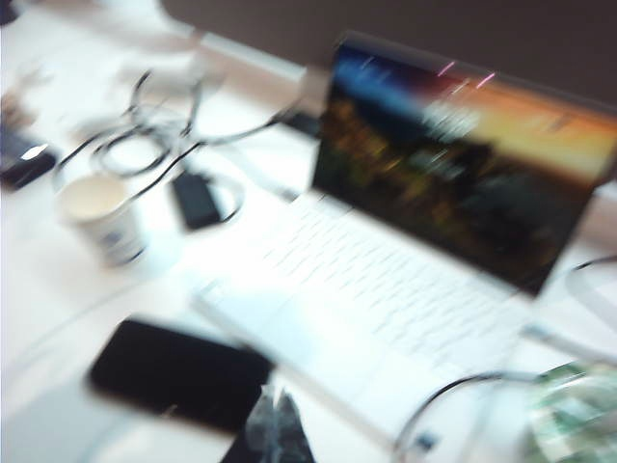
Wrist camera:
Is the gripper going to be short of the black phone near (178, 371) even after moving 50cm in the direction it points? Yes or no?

no

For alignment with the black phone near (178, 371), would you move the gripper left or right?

left

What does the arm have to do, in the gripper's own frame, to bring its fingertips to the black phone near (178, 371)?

12.2cm to the left, 24.7cm down, 21.8cm forward

